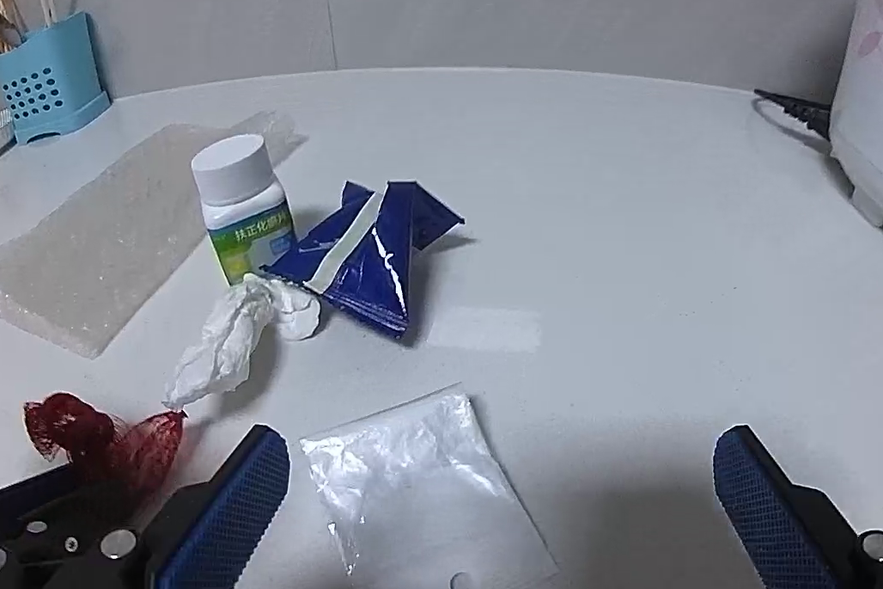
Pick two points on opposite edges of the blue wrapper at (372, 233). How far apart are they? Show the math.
Physical size ≈ 6.1 cm
Edges: (334, 304), (401, 181)
Size in the image = sqrt((401 - 334)^2 + (304 - 181)^2) = 140 px
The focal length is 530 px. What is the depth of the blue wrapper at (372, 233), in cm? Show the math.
Distance = focal length * physical size / size in the image = 530 * 6.1 / 140 = 23.1 cm
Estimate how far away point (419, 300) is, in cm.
23.9
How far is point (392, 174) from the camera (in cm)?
32.3
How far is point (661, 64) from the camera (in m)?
0.439
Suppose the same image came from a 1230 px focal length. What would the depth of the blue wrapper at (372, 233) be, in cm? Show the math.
Distance = focal length * physical size / size in the image = 1230 * 6.1 / 140 = 53.6 cm
